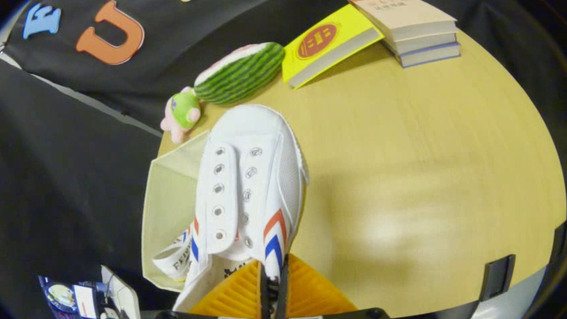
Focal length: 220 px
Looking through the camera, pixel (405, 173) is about 5.5 inches away.
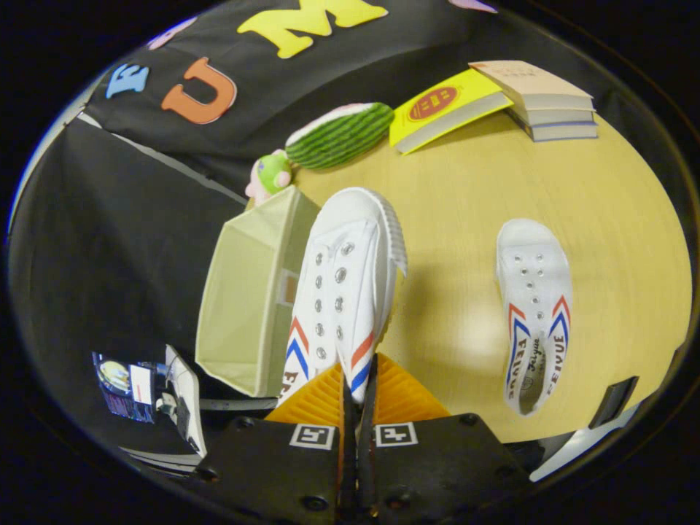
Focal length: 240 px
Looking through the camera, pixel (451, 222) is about 12.9 inches away.
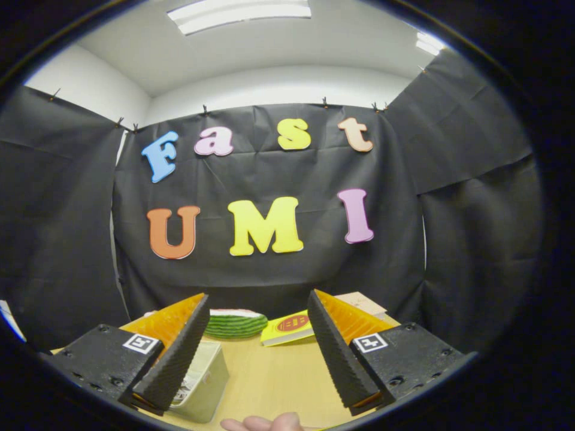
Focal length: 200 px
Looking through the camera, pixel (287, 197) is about 38.7 inches away.
